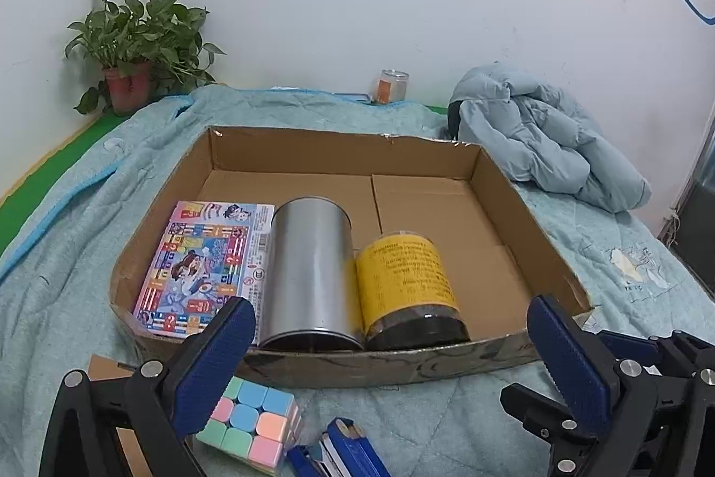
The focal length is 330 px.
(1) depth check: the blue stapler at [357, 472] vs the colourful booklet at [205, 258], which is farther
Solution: the colourful booklet
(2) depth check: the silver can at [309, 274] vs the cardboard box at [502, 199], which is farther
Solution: the cardboard box
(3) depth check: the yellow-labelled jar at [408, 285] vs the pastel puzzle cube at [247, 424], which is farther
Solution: the yellow-labelled jar
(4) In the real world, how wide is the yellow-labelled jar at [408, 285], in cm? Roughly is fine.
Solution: 8 centimeters
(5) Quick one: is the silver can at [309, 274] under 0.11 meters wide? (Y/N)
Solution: Y
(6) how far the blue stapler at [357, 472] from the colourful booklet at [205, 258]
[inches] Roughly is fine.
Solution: 10 inches
